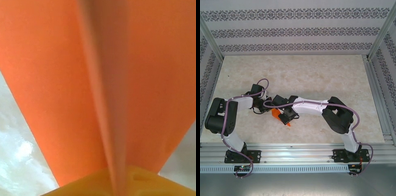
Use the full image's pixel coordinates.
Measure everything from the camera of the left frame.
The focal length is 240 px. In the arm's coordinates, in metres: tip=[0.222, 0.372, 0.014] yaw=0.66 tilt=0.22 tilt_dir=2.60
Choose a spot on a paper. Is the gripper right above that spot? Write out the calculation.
Paper: at (110, 59)
Going straight down, the gripper lands at: (124, 169)
Offset right in the image ≈ -0.006 m
Offset up in the image ≈ 0.045 m
Image right, in the arm's axes = (cos(yaw), sin(yaw)) = (cos(0.66), sin(0.66)) = (0.790, 0.613)
Image up, in the arm's axes = (-sin(yaw), cos(yaw)) = (-0.613, 0.790)
Move = offset right * image right + offset up * image up = -0.006 * (0.790, 0.613) + 0.045 * (-0.613, 0.790) = (-0.032, 0.032) m
Target = tip + move = (0.222, 0.372) + (-0.032, 0.032) = (0.190, 0.404) m
Distance to move = sqrt((-0.032)^2 + 0.032^2) = 0.045 m
Lined up (within 0.02 m)? 0.045 >= 0.02, so no
